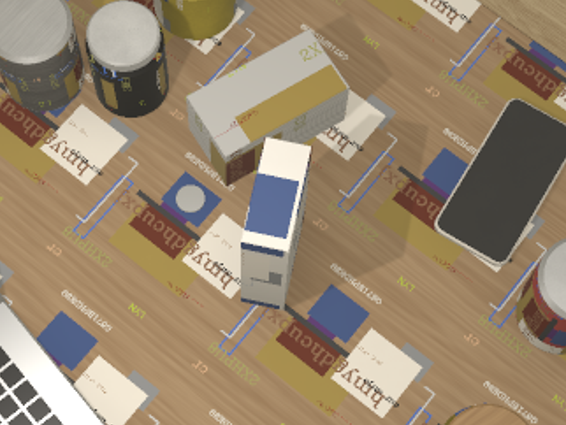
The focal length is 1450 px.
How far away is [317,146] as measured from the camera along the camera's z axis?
1.314m

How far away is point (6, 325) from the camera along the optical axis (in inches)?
48.80

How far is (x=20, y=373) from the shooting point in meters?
1.225

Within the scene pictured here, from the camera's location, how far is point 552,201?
1302 mm
